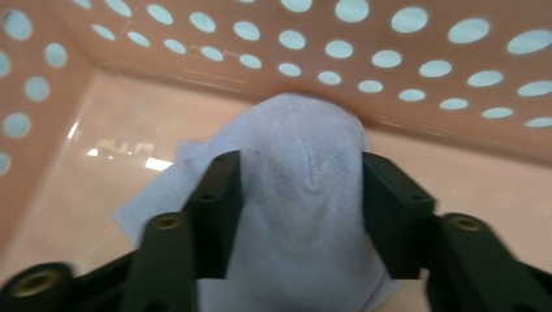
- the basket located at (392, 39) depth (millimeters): 79
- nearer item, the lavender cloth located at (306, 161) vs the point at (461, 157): lavender cloth located at (306, 161)
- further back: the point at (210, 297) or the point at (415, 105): point at (415, 105)
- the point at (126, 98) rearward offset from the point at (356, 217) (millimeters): 42
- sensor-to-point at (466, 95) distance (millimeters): 93
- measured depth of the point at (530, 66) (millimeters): 77
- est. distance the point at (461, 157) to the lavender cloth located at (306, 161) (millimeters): 74
